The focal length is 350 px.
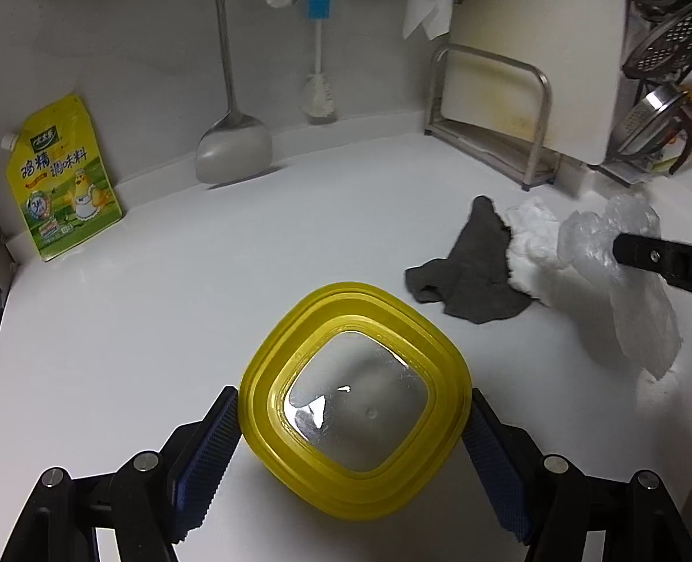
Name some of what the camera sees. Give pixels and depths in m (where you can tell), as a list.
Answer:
- yellow-rimmed clear container [352,299]
- white counter [180,290]: 0.282 m
- metal rack [490,107]: 0.427 m
- bottle brush [317,95]: 0.429 m
- yellow seasoning pouch [65,181]: 0.304 m
- hanging metal spatula [234,147]: 0.363 m

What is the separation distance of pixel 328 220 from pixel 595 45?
38.7 centimetres

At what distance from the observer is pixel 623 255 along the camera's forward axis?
15.5 cm

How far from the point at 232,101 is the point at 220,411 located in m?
0.33

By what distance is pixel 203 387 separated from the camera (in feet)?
0.71

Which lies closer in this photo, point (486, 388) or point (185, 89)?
point (486, 388)

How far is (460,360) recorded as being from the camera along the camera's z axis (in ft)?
0.37

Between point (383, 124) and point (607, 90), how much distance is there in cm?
34.1

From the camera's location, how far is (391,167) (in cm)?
45.2

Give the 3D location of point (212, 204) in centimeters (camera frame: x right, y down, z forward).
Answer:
(-15.6, -9.1, 38.5)

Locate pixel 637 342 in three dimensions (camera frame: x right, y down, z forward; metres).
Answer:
(0.180, 0.035, 0.160)

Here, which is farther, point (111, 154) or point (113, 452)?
point (111, 154)

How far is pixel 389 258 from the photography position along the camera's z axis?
312 millimetres

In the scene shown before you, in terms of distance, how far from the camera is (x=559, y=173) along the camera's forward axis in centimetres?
43.6

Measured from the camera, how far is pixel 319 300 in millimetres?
120

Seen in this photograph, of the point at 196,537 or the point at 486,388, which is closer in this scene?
the point at 196,537

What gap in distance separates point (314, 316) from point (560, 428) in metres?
0.19

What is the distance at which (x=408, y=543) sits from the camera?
145mm
